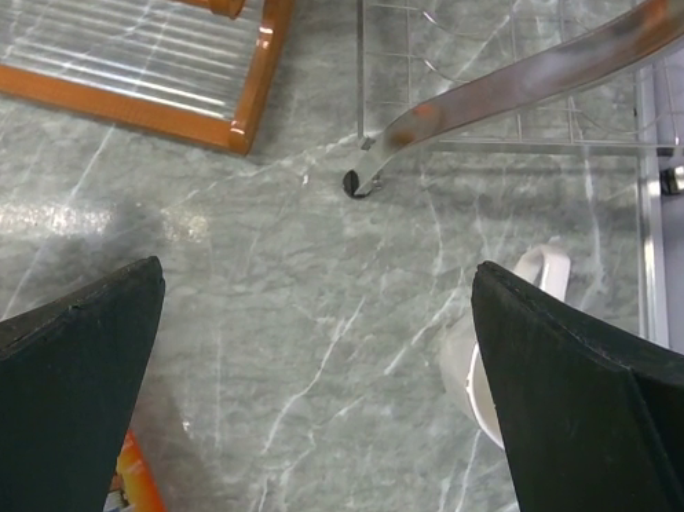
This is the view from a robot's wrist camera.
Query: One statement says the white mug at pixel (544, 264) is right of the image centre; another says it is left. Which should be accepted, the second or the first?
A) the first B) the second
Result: A
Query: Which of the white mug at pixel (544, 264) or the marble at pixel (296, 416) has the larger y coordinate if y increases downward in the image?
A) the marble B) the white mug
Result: A
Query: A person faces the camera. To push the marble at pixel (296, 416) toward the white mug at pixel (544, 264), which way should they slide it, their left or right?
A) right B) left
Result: B
